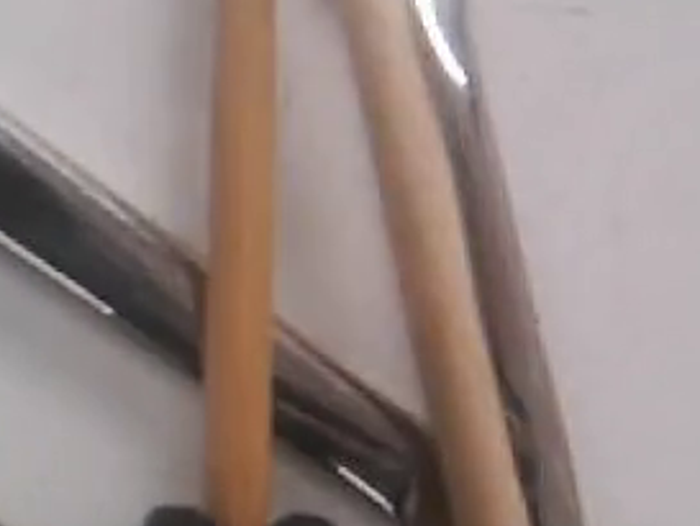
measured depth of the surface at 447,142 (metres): 0.137
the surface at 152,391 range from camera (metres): 0.132
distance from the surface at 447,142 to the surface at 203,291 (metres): 0.031
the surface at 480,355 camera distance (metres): 0.134
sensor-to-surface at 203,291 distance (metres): 0.131
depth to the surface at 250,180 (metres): 0.129
